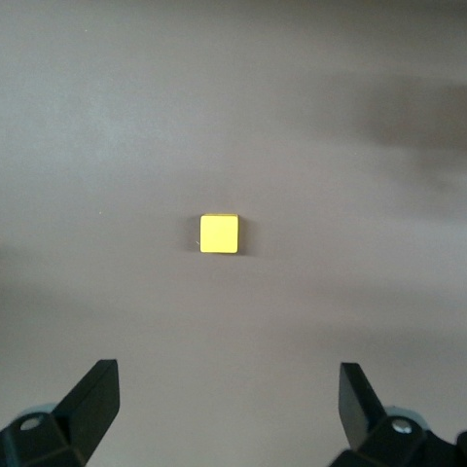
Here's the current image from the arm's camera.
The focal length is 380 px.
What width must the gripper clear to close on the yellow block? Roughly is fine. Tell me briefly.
Roughly 2 inches.

